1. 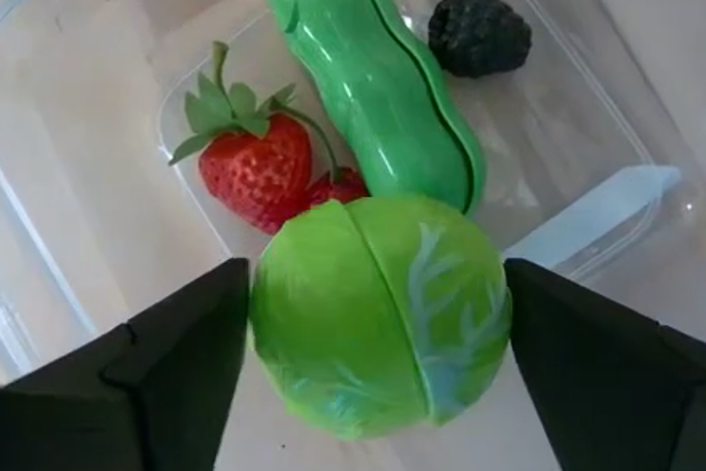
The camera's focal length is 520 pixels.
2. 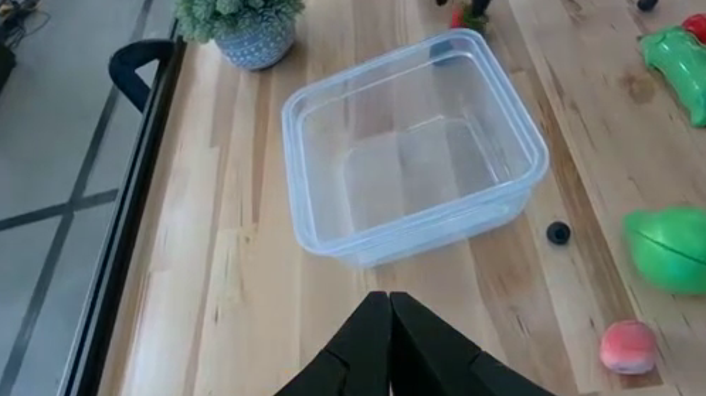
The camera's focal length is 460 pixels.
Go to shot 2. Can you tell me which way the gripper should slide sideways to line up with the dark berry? Right
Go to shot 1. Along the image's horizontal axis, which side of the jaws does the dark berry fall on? Right
